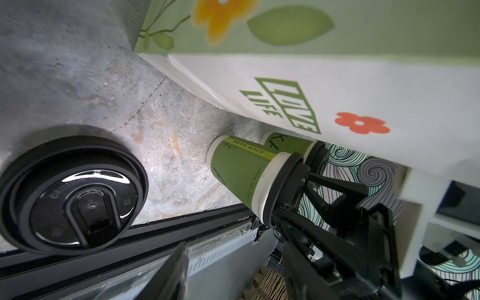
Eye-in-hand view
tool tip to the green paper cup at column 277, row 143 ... 25.3 cm
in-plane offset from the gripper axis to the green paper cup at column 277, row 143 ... right: 7.9 cm and down: 4.3 cm
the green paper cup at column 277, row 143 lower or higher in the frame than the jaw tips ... higher
